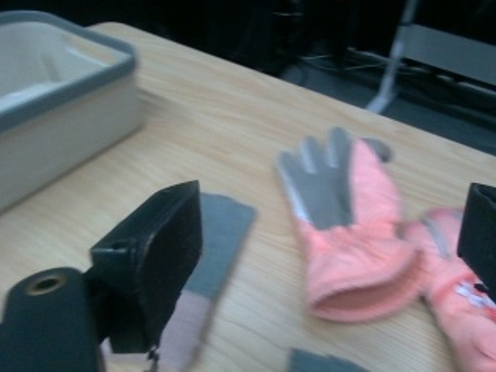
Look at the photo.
Q: For my lab report, what is the width of the glove near <341, 192>?
[1] 87 millimetres
[2] 41 millimetres
[3] 19 millimetres
A: 1
Q: How far away from the viewer does the glove near <341, 192> sit?
[1] 86 millimetres
[2] 306 millimetres
[3] 162 millimetres
A: 2
